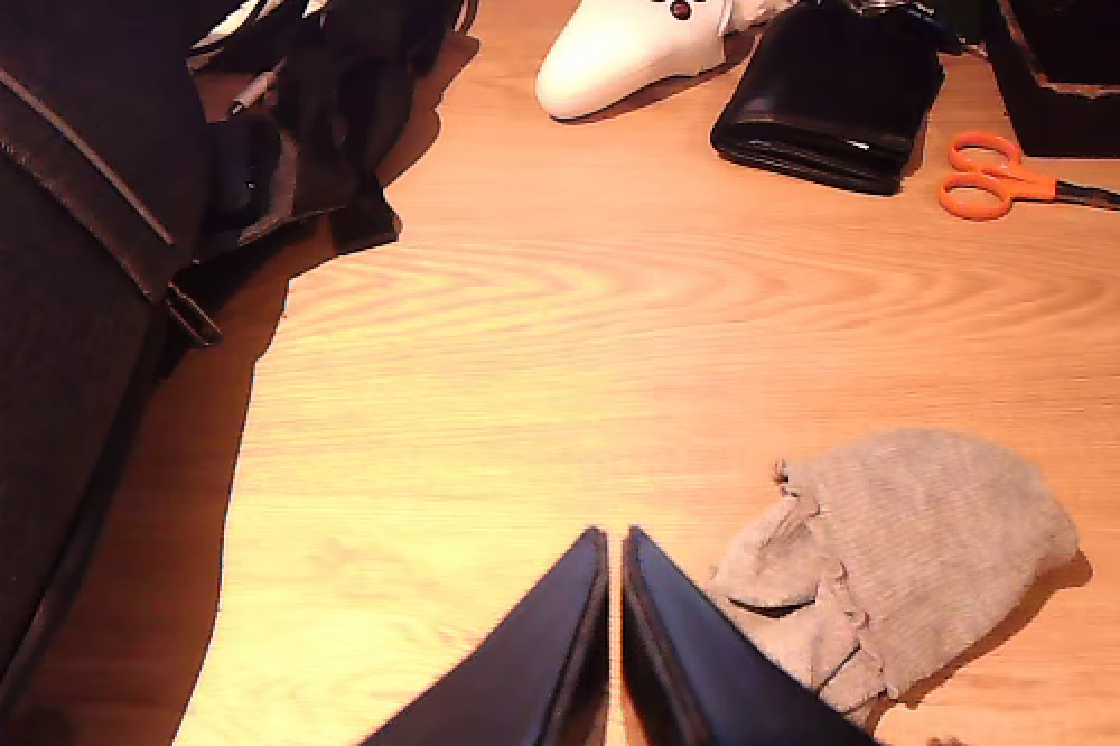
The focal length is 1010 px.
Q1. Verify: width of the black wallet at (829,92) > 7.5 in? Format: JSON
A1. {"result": false}

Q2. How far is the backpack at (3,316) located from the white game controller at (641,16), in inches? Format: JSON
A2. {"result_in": 12.7}

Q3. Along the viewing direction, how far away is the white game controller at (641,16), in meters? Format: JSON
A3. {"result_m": 0.495}

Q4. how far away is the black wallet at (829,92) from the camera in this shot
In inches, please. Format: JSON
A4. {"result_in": 18.6}

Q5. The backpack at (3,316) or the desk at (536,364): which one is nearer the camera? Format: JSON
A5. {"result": "backpack"}

